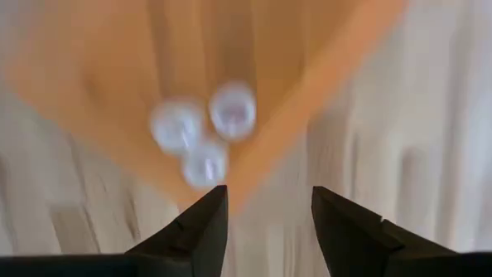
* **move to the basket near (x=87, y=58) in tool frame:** Left 148 millimetres, up 49 millimetres, forward 145 millimetres.
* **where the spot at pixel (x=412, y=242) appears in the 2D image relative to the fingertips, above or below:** Below.
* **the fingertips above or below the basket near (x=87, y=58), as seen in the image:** Below.
